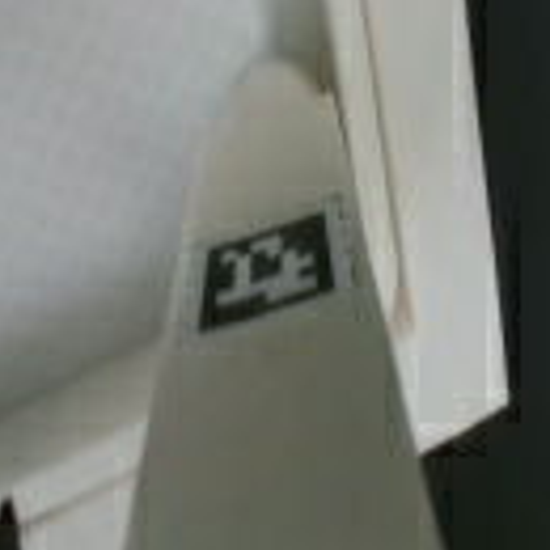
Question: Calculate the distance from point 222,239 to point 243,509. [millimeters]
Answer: around 49 mm

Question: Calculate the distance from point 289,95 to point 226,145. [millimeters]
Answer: around 23 mm

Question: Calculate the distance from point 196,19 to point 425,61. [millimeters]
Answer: around 61 mm

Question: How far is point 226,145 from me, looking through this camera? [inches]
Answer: around 5.9 in

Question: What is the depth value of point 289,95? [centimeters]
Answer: around 16.4 cm

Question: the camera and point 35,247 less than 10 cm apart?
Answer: no

